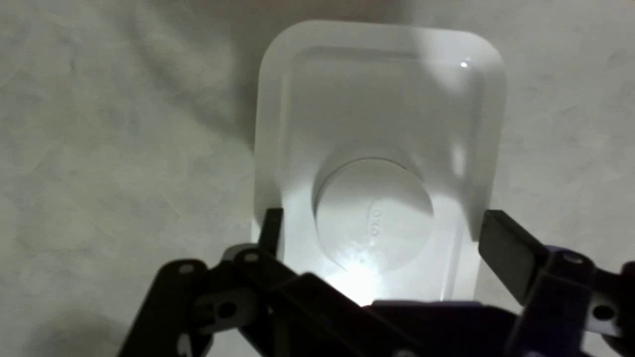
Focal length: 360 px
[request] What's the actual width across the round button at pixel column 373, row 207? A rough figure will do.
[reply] 52 mm
